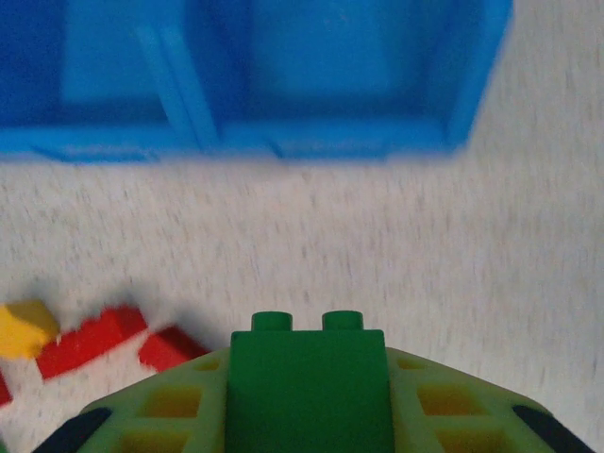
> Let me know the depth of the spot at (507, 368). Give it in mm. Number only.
241
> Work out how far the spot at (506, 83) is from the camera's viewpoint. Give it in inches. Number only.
10.1
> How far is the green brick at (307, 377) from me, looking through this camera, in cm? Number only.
6.9
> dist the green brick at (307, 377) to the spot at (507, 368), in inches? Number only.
8.9
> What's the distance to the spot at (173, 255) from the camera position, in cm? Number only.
27.2
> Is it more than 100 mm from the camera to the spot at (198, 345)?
Yes
